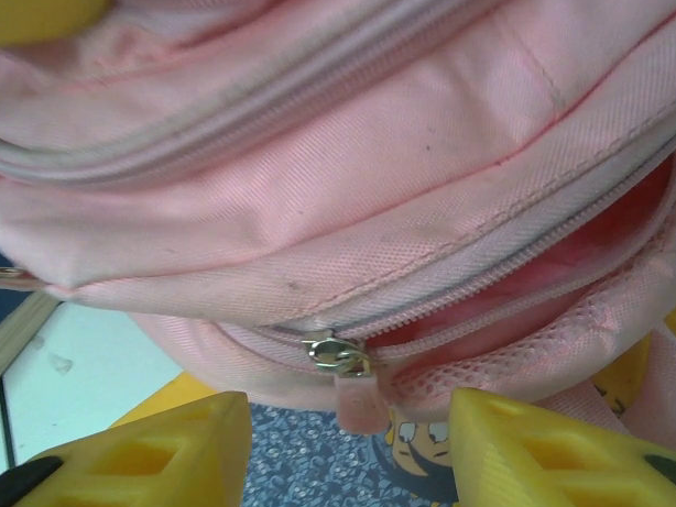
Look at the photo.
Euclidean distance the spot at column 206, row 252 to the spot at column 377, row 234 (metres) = 0.037
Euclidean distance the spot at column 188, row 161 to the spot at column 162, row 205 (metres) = 0.012
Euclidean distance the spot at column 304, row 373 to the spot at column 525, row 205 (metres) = 0.061
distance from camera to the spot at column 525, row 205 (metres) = 0.087
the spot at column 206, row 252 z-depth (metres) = 0.095
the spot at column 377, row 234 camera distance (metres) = 0.090
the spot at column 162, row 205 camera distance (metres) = 0.101
